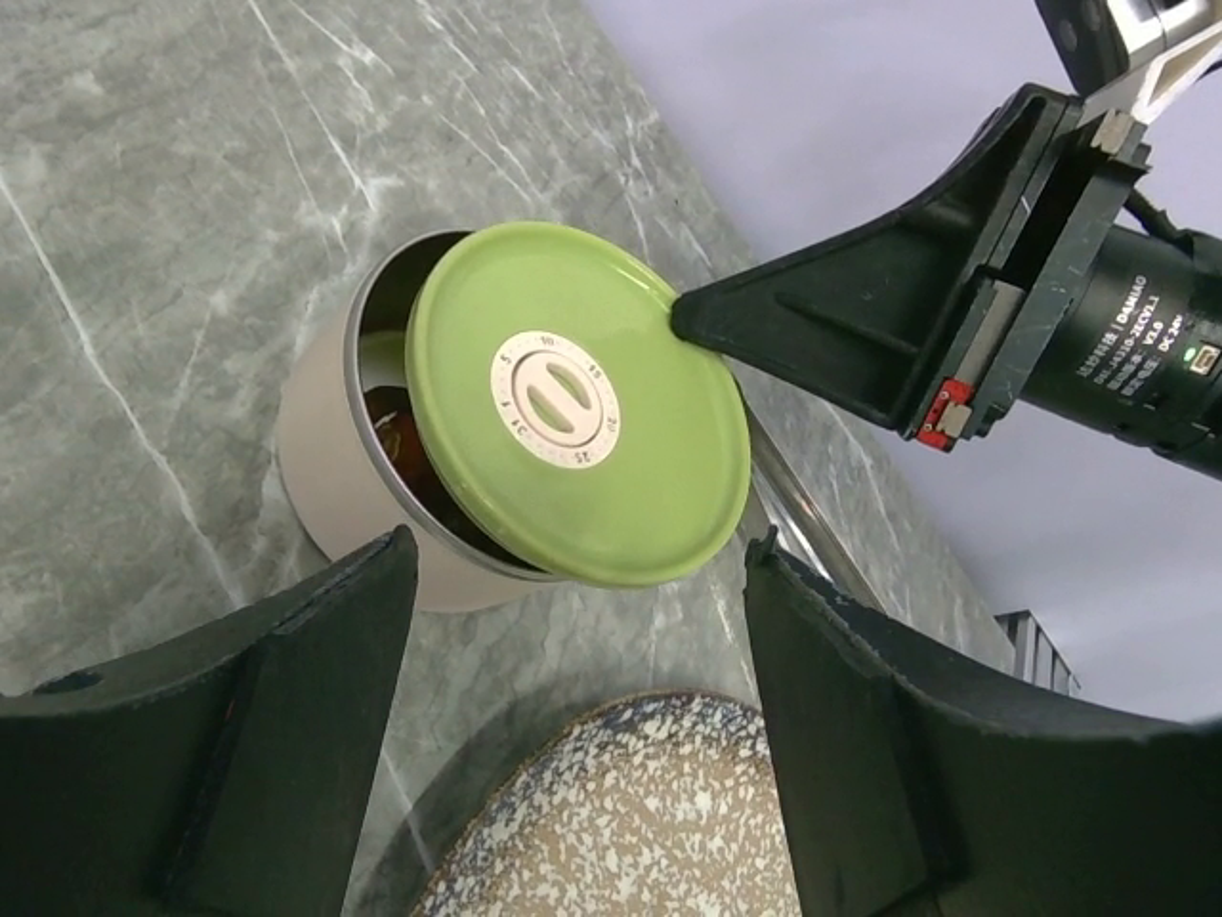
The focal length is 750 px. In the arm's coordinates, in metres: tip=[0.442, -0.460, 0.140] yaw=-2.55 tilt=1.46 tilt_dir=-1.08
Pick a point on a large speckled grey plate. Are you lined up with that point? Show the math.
Large speckled grey plate: pixel (646, 810)
Going straight down, the gripper lands at: (335, 668)
Offset right in the image ~ 0.124 m
Offset up in the image ~ -0.031 m
Image right, in the arm's axes = (cos(yaw), sin(yaw)) = (cos(-2.55), sin(-2.55)) = (-0.830, -0.558)
Image up, in the arm's axes = (-sin(yaw), cos(yaw)) = (0.558, -0.830)
Move = offset right * image right + offset up * image up = 0.124 * (-0.830, -0.558) + (-0.031) * (0.558, -0.830) = (-0.120, -0.043) m
Goal = tip + move = (0.442, -0.460) + (-0.120, -0.043) = (0.322, -0.503) m
Distance to move = sqrt((-0.120)**2 + (-0.043)**2) = 0.127 m
Lined up (within 0.02 m)? 0.127 >= 0.02, so no
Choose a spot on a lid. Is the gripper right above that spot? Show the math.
Lid: pixel (583, 430)
Going straight down, the gripper lands at: (335, 668)
Offset right in the image ~ 0.025 m
Offset up in the image ~ 0.055 m
Image right, in the arm's axes = (cos(yaw), sin(yaw)) = (cos(-2.55), sin(-2.55)) = (-0.830, -0.558)
Image up, in the arm's axes = (-sin(yaw), cos(yaw)) = (0.558, -0.830)
Move = offset right * image right + offset up * image up = 0.025 * (-0.830, -0.558) + 0.055 * (0.558, -0.830) = (0.010, -0.060) m
Goal = tip + move = (0.442, -0.460) + (0.010, -0.060) = (0.452, -0.520) m
Distance to move = sqrt(0.010**2 + (-0.060)**2) = 0.061 m
Lined up (within 0.02 m)? 0.061 >= 0.02, so no
